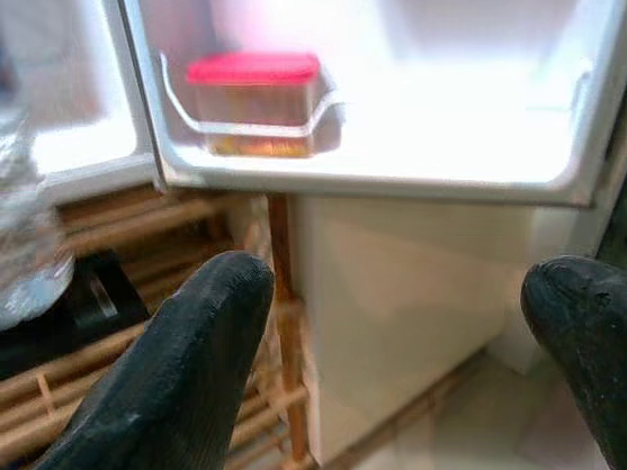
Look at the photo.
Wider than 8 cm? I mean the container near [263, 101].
Yes.
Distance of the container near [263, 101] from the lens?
Approx. 347 mm.
